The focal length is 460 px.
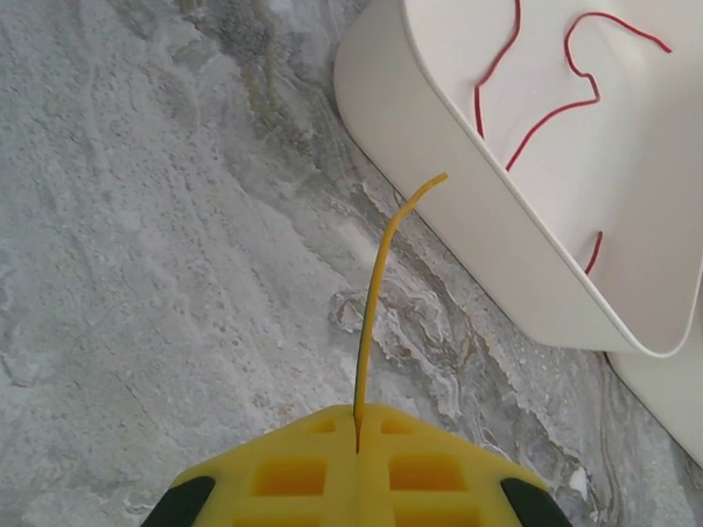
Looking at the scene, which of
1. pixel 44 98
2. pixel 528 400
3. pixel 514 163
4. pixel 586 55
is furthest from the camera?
pixel 586 55

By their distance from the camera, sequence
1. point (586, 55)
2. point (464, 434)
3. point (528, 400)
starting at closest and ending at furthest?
point (464, 434), point (528, 400), point (586, 55)

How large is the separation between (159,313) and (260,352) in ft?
0.152

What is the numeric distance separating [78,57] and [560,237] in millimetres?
309

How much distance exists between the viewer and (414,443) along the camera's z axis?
73mm

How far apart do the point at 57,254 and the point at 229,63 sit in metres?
0.116

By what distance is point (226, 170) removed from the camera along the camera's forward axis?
8.19 inches

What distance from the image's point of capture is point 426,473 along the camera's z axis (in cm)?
7.2

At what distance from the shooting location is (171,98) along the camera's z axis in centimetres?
19.9

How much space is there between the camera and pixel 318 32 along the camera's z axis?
0.249 m

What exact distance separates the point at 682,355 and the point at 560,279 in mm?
140

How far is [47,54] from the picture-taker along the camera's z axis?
0.175 metres

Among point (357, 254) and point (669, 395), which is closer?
point (357, 254)

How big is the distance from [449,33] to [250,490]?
31.4 centimetres

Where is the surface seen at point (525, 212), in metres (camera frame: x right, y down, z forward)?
(0.077, -0.022, 0.202)

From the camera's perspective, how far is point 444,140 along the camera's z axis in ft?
0.650

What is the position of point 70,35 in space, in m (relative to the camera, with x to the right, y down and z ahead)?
(-0.113, -0.092, 0.181)

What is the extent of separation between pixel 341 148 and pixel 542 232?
110 millimetres

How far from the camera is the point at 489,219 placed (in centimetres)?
22.0

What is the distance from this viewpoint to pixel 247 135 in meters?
0.216

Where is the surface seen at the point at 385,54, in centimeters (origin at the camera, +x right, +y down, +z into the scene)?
(1.4, -8.8, 19.1)

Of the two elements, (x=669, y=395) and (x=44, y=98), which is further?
(x=669, y=395)

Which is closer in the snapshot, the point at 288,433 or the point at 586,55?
the point at 288,433
